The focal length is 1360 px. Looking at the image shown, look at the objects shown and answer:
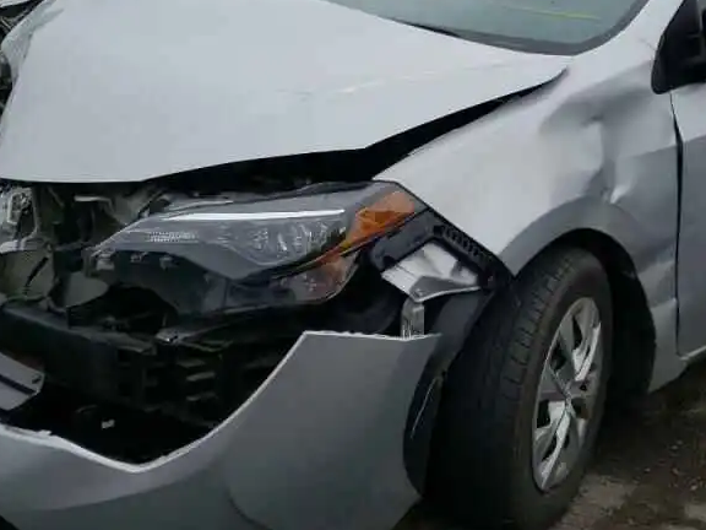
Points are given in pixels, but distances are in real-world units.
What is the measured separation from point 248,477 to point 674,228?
4.68 ft

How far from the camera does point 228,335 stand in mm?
2748

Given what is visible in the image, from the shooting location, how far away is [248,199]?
287cm

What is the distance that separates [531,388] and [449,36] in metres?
1.01

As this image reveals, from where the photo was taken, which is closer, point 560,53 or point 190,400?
point 190,400

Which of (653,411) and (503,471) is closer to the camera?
(503,471)

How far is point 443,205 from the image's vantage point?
2.91 metres

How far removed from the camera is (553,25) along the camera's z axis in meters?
3.59

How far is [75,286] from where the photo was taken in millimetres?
3036

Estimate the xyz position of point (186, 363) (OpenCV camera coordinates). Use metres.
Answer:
(-0.32, 0.19, 2.73)

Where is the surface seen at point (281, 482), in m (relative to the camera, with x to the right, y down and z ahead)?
(-0.14, 0.42, 2.70)

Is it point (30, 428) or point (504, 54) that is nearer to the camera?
point (30, 428)

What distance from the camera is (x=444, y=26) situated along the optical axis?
365 cm

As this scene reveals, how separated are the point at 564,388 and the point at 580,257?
1.09ft

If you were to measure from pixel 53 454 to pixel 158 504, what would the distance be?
9.3 inches

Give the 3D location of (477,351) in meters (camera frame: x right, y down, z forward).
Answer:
(0.28, 0.19, 3.06)

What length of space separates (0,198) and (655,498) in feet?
6.21

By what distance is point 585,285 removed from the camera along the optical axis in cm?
325

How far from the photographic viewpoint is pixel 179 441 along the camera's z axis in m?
2.77

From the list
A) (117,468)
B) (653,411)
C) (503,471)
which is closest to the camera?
(117,468)

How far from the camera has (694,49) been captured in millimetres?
3533

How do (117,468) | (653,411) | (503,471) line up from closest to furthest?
(117,468), (503,471), (653,411)

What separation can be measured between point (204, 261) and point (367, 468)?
54 centimetres
